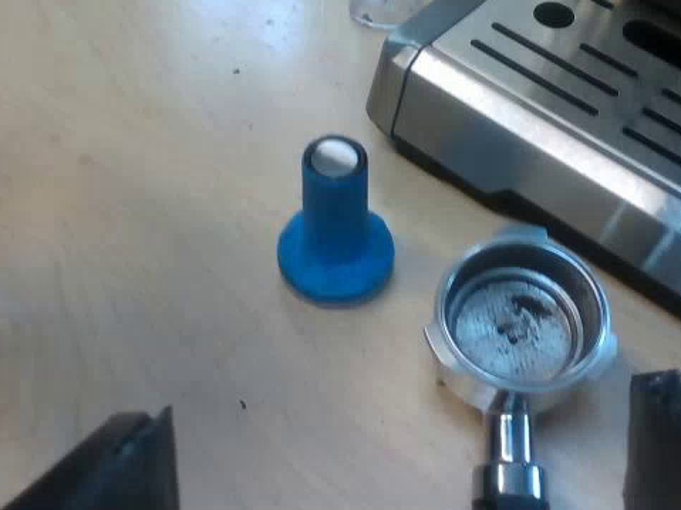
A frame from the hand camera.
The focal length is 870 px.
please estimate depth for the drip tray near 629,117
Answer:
35.8 cm
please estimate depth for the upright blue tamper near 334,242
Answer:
35.2 cm
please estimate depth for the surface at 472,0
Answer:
40.3 cm
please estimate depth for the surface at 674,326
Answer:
36.5 cm
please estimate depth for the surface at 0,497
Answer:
32.2 cm
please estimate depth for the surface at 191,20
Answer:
48.0 cm
